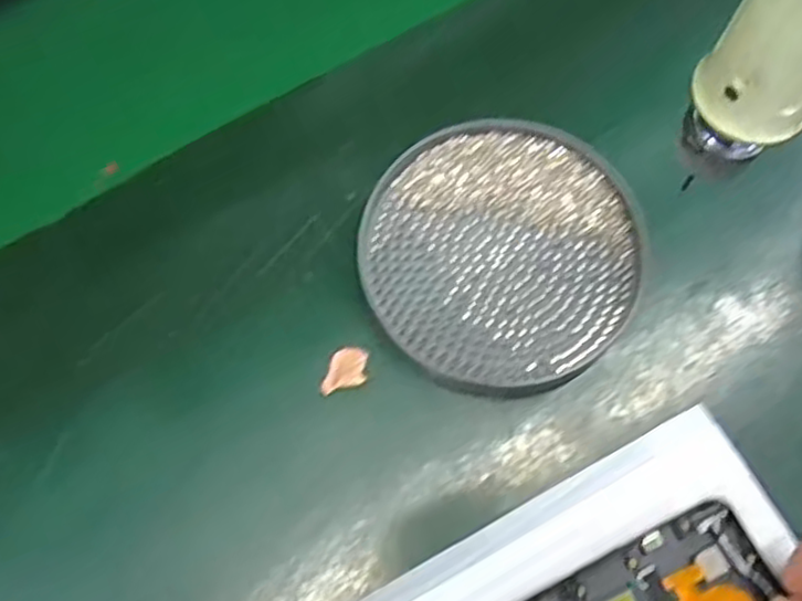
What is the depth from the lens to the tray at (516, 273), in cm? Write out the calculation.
Edges: (355, 255), (643, 255)
True span parallel to the image plane ≈ 12.0 cm
Apparent span = 643 - 355 = 288 px
Focal length ≈ 750 px
Depth = focal length * true span / apparent span = 750 * 12.0 / 288 = 31.2 cm
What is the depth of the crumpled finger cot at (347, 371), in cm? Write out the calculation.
Edges: (322, 394), (368, 352)
True span parallel to the image plane ≈ 2.6 cm
Apparent span = sqrt((368 - 322)^2 + (394 - 352)^2) = 62 px
Depth = focal length * true span / apparent span = 750 * 2.6 / 62 = 31.5 cm
